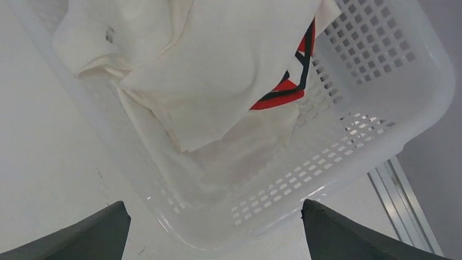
(1) If grasping right here misses the metal strip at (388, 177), should the retry be further to the right or left in the camera view?
Solution: right
(2) Would you need to subtract from the metal strip's x-coordinate to reach the centre's x?
Solution: yes
(3) If x were measured leftward from the right edge, which of the basket at (381, 86) and the image centre would have the higher x, the object or the centre?
Solution: the centre
